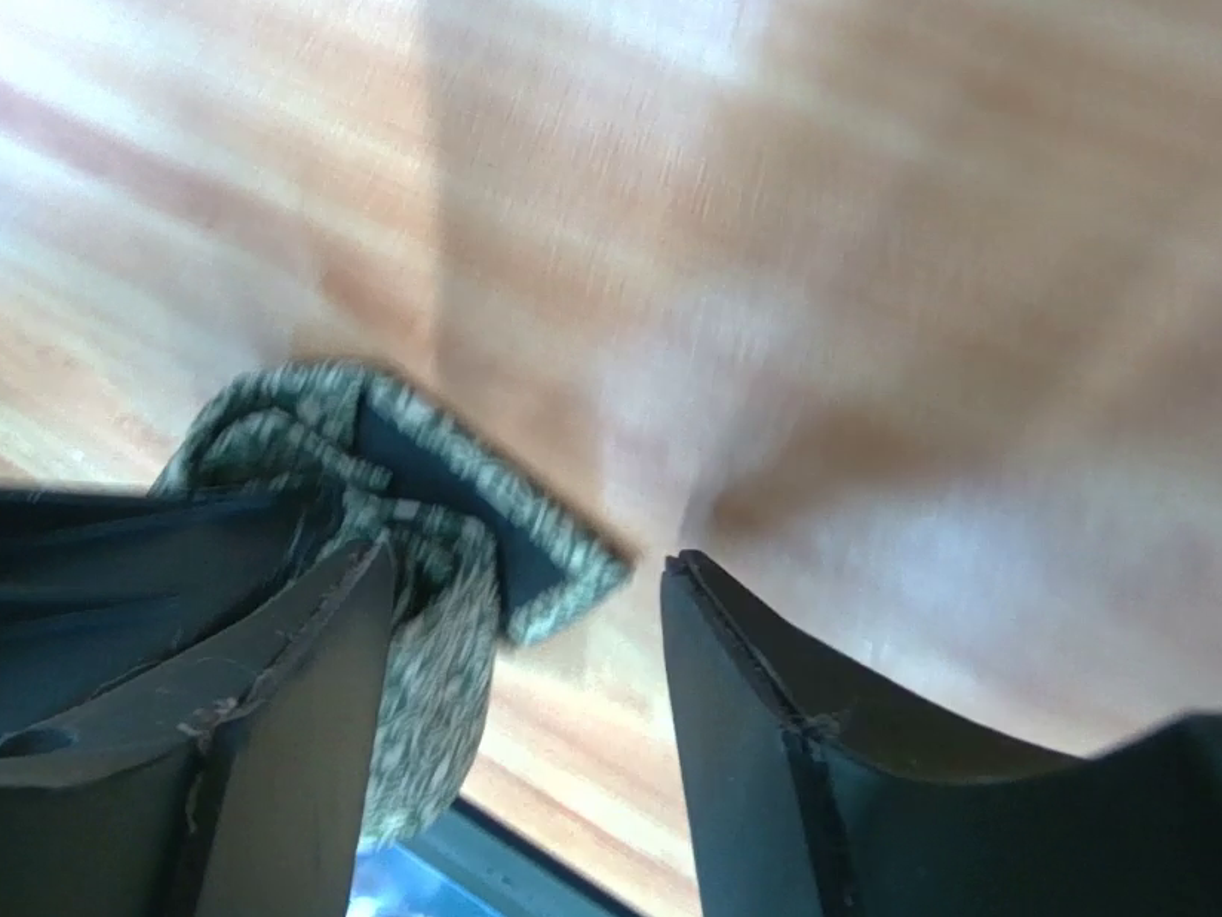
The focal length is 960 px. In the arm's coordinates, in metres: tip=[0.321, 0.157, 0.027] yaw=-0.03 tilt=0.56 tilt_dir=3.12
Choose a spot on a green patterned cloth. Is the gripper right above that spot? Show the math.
Green patterned cloth: pixel (275, 432)
Where the gripper would land: (575, 487)
Offset right in the image ~ -0.061 m
Offset up in the image ~ -0.013 m, after correcting for the viewing angle (in raw pixels, the point is above the landing spot)
Image right, in the arm's axes = (cos(yaw), sin(yaw)) = (cos(-0.03), sin(-0.03)) = (1.000, -0.030)
Image up, in the arm's axes = (-sin(yaw), cos(yaw)) = (0.030, 1.000)
Move = offset right * image right + offset up * image up = -0.061 * (1.000, -0.030) + (-0.013) * (0.030, 1.000) = (-0.061, -0.011) m
Target = tip + move = (0.321, 0.157) + (-0.061, -0.011) = (0.260, 0.146) m
Distance to move = sqrt((-0.061)**2 + (-0.011)**2) = 0.062 m
Lined up (within 0.02 m)? 0.062 >= 0.02, so no
